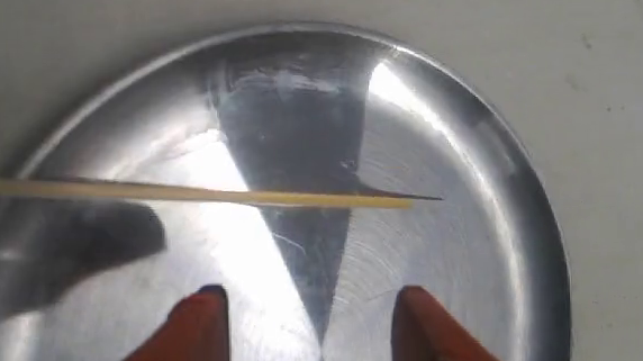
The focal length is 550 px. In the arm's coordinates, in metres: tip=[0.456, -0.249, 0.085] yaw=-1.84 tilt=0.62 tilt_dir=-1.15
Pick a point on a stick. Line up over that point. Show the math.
Stick: at (198, 195)
Going straight down, the gripper lands at: (200, 273)
Offset right in the picture ≈ -0.001 m
Offset up in the picture ≈ 0.027 m
Picture right, in the arm's axes = (cos(yaw), sin(yaw)) = (cos(-1.84), sin(-1.84)) = (-0.266, -0.964)
Picture up, in the arm's axes = (-sin(yaw), cos(yaw)) = (0.964, -0.266)
Move = offset right × picture right + offset up × picture up = -0.001 × (-0.266, -0.964) + 0.027 × (0.964, -0.266) = (0.026, -0.006) m
Target = tip + move = (0.456, -0.249) + (0.026, -0.006) = (0.482, -0.255) m
Length of the move = √(0.026² + (-0.006)²) = 0.027 m
Lined up to begin with (within 0.02 m)? 0.027 ≥ 0.02, so no
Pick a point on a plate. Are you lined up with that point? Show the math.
Plate: at (480, 190)
Going straight down, the gripper lands at: (200, 273)
Offset right in the picture ≈ 0.128 m
Offset up in the picture ≈ 0.029 m
Picture right, in the arm's axes = (cos(yaw), sin(yaw)) = (cos(-1.84), sin(-1.84)) = (-0.266, -0.964)
Picture up, in the arm's axes = (-sin(yaw), cos(yaw)) = (0.964, -0.266)
Move = offset right × picture right + offset up × picture up = 0.128 × (-0.266, -0.964) + 0.029 × (0.964, -0.266) = (-0.006, -0.131) m
Target = tip + move = (0.456, -0.249) + (-0.006, -0.131) = (0.450, -0.380) m
Length of the move = √((-0.006)² + (-0.131)²) = 0.131 m
Lined up (within 0.02 m)? 0.131 ≥ 0.02, so no
